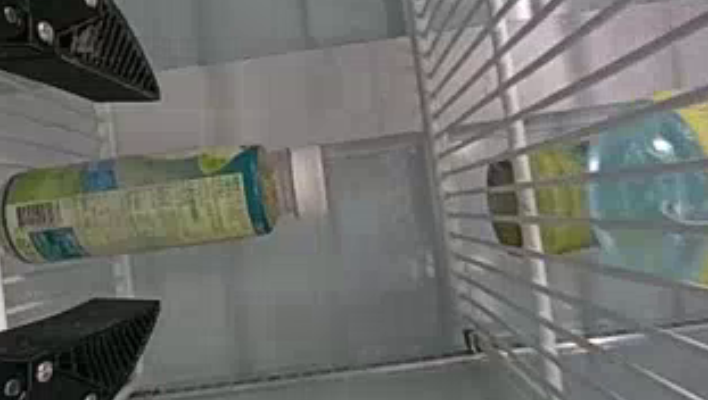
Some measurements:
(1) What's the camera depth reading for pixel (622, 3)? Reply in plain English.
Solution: Pixel (622, 3) sits 15.4 cm from the camera.
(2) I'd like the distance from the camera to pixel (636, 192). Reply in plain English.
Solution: Pixel (636, 192) lies at roughly 16.9 cm from the camera.
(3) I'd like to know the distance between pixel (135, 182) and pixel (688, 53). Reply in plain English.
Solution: Between pixel (135, 182) and pixel (688, 53), the distance is 45.4 cm.
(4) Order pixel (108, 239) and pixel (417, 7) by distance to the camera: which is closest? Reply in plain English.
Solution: Depth-wise, of pixel (108, 239) and pixel (417, 7), the nearer is pixel (108, 239).
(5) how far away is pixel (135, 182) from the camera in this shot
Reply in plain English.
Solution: The camera is separated from pixel (135, 182) by 26.0 cm.
